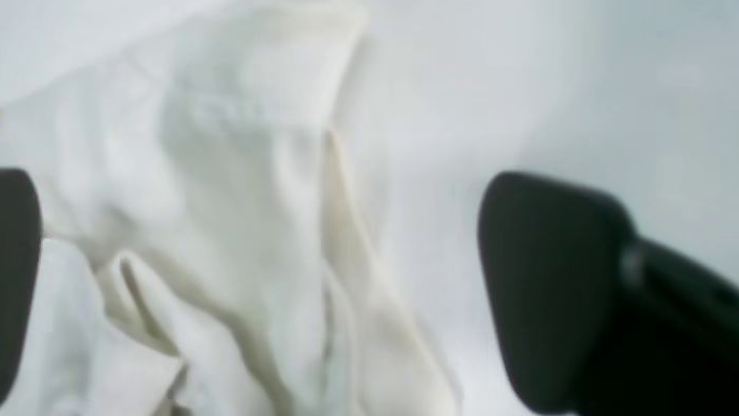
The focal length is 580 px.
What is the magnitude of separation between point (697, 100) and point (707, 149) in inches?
0.44

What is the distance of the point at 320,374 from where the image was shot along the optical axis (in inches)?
7.08

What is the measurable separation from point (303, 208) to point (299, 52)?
0.05 m

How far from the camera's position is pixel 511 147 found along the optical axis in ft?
0.53

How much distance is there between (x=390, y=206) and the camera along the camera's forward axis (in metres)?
0.17

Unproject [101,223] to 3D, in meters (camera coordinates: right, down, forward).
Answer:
(-0.102, 0.006, 0.206)

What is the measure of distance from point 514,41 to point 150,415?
0.540 ft

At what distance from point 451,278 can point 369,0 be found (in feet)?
0.28

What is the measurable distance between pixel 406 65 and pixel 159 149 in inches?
3.57

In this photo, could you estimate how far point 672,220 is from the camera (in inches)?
5.84

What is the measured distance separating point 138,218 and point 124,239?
0.034 feet

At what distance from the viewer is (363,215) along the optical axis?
177 millimetres

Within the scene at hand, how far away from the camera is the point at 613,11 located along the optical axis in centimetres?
15.3

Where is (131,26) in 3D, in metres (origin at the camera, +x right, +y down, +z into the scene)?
(-0.090, -0.070, 0.210)

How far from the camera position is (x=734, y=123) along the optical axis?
0.14m

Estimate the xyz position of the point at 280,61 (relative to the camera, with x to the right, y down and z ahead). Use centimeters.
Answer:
(-2.8, -4.6, 18.1)

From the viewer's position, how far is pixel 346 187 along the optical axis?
0.18 m

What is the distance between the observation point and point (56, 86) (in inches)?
8.85
